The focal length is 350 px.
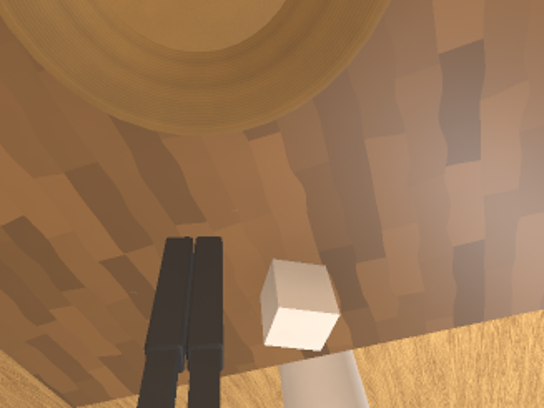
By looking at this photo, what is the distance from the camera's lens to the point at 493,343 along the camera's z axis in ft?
5.386

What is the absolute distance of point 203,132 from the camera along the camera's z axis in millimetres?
157

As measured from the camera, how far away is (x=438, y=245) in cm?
24.6

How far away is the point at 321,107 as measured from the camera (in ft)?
0.580

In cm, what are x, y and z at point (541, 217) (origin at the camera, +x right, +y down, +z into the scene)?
(16.6, 0.5, 23.8)

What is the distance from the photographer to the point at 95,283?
241 millimetres

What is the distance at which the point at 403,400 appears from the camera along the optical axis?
6.212 ft

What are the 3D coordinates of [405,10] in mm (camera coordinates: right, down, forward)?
(59, -87, 152)

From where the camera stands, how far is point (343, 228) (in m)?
0.230

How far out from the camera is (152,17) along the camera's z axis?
13.8 centimetres
